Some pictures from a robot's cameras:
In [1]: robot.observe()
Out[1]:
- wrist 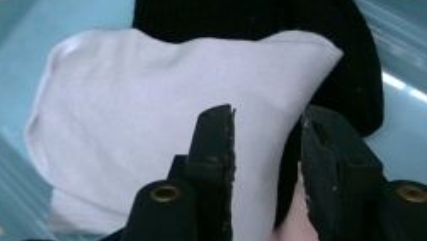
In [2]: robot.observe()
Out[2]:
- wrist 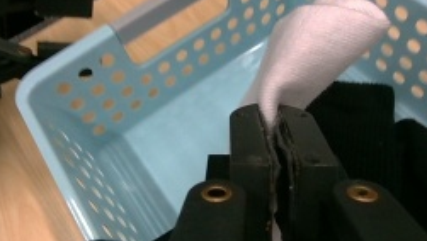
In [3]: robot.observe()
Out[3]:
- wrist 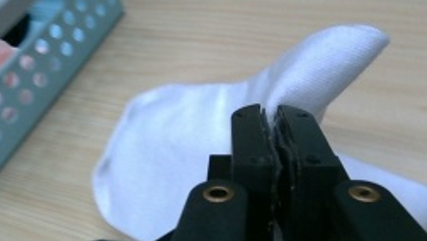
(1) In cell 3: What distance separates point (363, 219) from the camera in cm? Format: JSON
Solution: {"estimate_cm": 6.2}
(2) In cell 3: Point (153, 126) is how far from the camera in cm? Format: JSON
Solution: {"estimate_cm": 20.8}
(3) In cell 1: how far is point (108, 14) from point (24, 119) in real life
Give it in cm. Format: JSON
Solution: {"estimate_cm": 7.4}
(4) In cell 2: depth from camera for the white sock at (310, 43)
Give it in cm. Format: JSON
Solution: {"estimate_cm": 10.5}
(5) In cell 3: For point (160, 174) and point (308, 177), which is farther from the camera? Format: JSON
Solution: {"estimate": "point (160, 174)"}
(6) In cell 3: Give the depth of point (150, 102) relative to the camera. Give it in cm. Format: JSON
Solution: {"estimate_cm": 22.5}
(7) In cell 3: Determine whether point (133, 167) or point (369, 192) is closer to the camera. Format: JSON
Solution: {"estimate": "point (369, 192)"}
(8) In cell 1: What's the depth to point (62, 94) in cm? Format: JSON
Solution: {"estimate_cm": 17.4}
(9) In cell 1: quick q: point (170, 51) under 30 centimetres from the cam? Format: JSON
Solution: {"estimate": true}
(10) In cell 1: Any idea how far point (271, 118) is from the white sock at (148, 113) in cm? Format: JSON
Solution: {"estimate_cm": 4.9}
